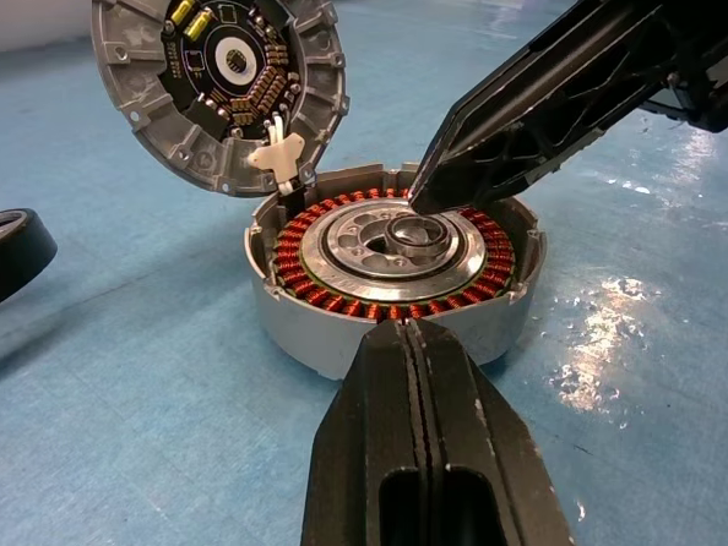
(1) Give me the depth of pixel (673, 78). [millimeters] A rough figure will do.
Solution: Approximately 118mm
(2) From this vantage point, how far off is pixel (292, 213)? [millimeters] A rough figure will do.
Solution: Approximately 182mm
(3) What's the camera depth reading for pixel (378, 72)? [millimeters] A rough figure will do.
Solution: Approximately 425mm
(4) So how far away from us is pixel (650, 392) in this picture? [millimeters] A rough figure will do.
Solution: Approximately 152mm
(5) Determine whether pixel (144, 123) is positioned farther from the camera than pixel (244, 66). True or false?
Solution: False
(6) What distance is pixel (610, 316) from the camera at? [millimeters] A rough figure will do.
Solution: Approximately 179mm
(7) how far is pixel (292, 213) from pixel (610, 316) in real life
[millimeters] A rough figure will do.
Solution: Approximately 125mm
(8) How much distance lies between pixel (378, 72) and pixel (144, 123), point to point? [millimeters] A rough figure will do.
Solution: Approximately 323mm
